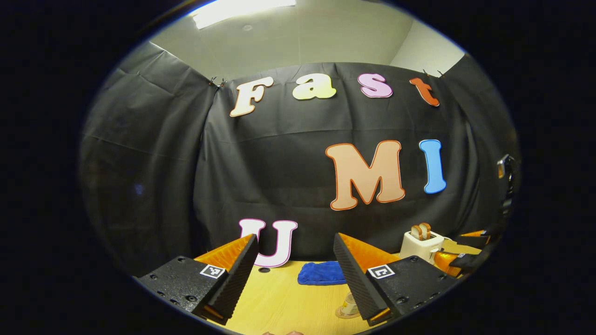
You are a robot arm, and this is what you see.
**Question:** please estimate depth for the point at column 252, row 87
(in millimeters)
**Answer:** 801 millimeters

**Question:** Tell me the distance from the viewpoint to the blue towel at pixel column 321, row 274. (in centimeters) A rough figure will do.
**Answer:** 43 centimeters

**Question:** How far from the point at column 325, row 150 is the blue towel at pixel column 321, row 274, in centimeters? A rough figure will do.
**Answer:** 58 centimeters

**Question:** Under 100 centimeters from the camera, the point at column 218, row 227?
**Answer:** yes

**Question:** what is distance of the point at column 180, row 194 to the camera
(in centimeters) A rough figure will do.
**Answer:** 53 centimeters

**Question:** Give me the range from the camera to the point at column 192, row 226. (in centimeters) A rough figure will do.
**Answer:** 55 centimeters

